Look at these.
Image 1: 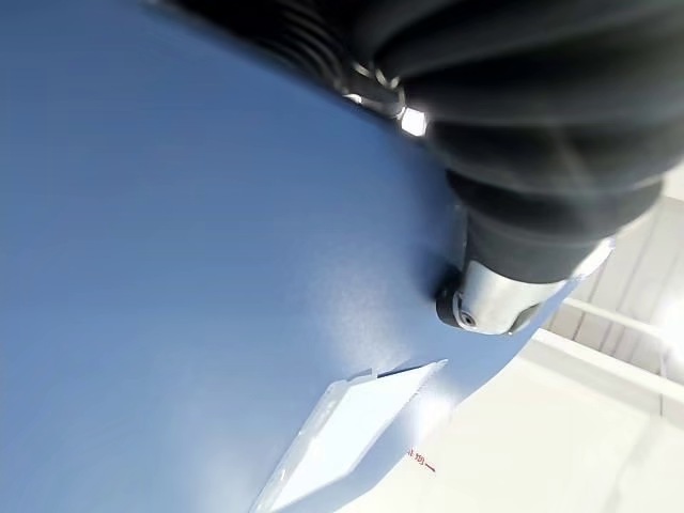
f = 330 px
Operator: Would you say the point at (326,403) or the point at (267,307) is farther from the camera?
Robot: The point at (326,403), by depth.
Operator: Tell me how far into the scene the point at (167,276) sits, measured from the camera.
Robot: Somewhere near 6.8 cm.
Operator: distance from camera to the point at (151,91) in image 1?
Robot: The depth is 5.0 cm.
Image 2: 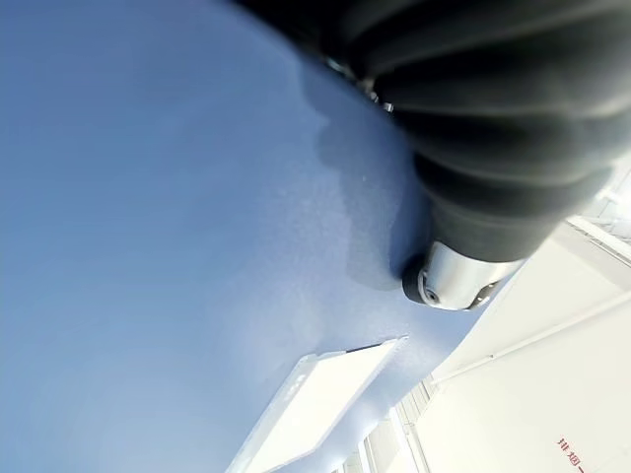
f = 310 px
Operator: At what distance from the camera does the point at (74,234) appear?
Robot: It's 6.2 cm away.
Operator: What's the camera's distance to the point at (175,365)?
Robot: 9.7 cm or so.
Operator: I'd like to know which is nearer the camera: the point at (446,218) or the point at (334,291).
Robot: Should be the point at (446,218).
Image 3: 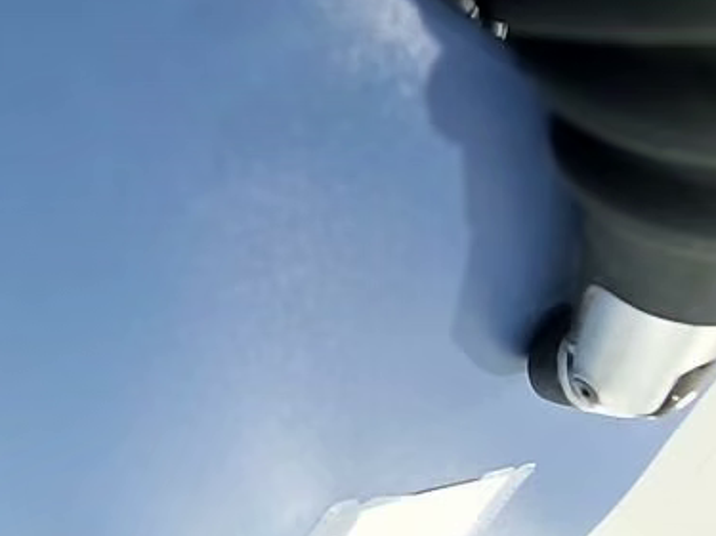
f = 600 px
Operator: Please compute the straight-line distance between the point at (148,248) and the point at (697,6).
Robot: About 5.8 cm apart.
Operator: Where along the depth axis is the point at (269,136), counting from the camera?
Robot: Close to 6.8 cm.
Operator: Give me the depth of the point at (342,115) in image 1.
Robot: About 6.4 cm.
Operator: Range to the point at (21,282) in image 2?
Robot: It's roughly 6.2 cm from the lens.
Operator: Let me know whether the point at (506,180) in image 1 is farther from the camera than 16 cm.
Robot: No
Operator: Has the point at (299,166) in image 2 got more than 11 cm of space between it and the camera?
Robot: No
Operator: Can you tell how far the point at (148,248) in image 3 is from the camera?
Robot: 6.9 cm from the camera.
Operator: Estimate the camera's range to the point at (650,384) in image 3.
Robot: It's about 8.2 cm away.
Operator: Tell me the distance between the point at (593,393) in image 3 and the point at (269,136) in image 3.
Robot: The distance is about 6.0 cm.
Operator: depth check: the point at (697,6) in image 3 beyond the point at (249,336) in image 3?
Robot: No
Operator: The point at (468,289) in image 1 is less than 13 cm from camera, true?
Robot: Yes
